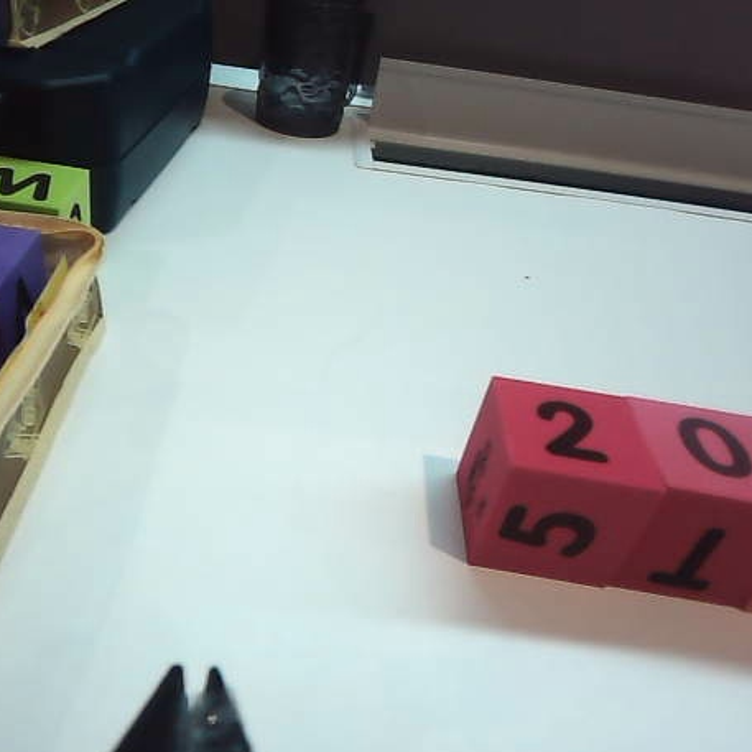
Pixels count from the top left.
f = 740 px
Q1. Test: the red block @ (557, 476) width greater than 3.8cm?
Options: Yes | No
A1. Yes

Q2. Measure the red block @ (557, 476) to the pinkish-red block @ (706, 547), straight line.
Options: 4cm | 6cm | 3cm
A2. 6cm

